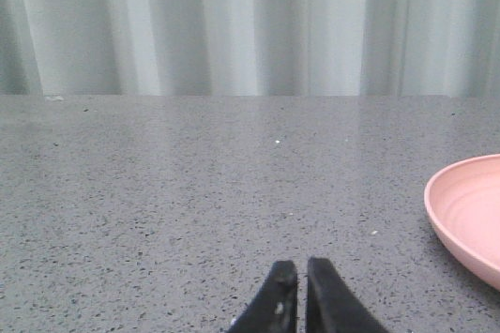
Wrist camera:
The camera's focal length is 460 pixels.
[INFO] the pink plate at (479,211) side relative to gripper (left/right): right
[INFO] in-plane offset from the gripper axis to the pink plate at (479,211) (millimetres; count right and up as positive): 130, -62
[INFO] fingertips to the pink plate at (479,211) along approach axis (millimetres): 202
